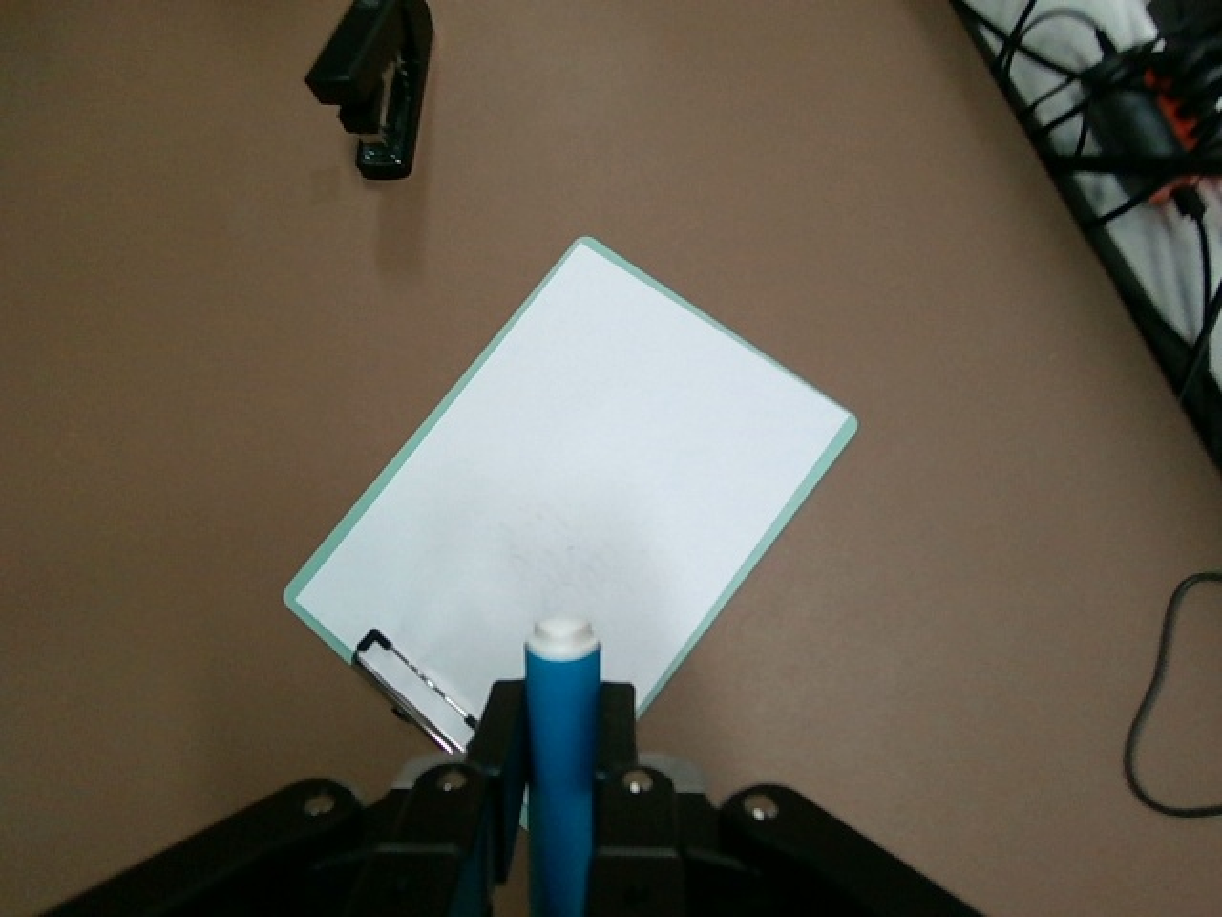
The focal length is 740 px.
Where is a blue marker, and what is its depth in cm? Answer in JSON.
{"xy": [562, 648], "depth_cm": 14.9}
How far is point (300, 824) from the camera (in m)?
0.10
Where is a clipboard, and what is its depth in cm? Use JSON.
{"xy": [604, 476], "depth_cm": 45.9}
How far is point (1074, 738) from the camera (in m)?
0.40
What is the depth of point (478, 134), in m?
0.53
